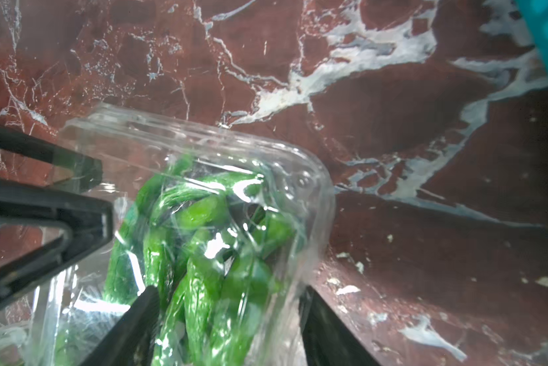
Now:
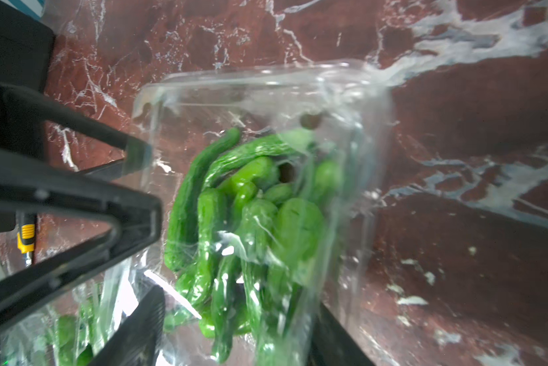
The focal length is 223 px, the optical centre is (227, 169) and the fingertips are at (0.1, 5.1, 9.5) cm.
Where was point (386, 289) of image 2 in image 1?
[326, 283]
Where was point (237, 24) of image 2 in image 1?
[167, 32]
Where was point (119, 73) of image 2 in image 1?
[45, 87]
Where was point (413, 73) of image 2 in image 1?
[331, 79]
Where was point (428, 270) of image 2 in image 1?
[358, 261]
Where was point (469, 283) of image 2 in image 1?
[389, 267]
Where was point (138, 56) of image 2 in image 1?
[65, 67]
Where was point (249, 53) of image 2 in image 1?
[182, 62]
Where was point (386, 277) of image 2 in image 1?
[326, 272]
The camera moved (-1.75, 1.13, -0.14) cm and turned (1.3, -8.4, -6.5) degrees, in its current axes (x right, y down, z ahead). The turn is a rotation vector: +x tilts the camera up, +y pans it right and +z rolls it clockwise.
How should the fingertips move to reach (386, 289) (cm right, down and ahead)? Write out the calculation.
Same point in image 1: (326, 283)
Lens distortion: small
With the camera's turn undone = (326, 283) rotated by (-1.3, 8.4, 6.5) degrees = (354, 312)
Parallax in x = 354 - 386 = -32 px
Pixels from centre = 354 - 227 = 127 px
Depth = (focal length * move right - pixels from centre * move ahead) / parallax = (223 * (-1.75) - 127 * (-0.14)) / (-32) = (-390.25 - (-17.78)) / (-32) = -372.47 / (-32) = 11.6 cm
Right of the camera: about 8.3 cm
Down from the camera: about 5.8 cm
From the fingertips = (right, down, depth) - fingertips = (8.3, 5.8, 11.6) - (0.1, 5.1, 9.5) = (8.2, 0.7, 2.1) cm
If I closed now, would that point be between the fingertips? no
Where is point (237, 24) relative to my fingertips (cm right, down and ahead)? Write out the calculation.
Same point in image 1: (167, 32)
Lens distortion: small
With the camera's turn undone = (167, 32) rotated by (-1.3, 8.4, 6.5) degrees = (216, 38)
Parallax in x = 216 - 237 = -21 px
Pixels from centre = 216 - 227 = -11 px
Depth = (focal length * move right - pixels from centre * move ahead) / parallax = (223 * (-1.75) - (-11) * (-0.14)) / (-21) = (-390.25 - 1.54) / (-21) = -391.79 / (-21) = 18.7 cm
Right of the camera: about 0.8 cm
Down from the camera: about -11.3 cm
From the fingertips = (right, down, depth) - fingertips = (0.8, -11.3, 18.7) - (0.1, 5.1, 9.5) = (0.7, -16.4, 9.2) cm
If I closed now, would that point be between the fingertips? no
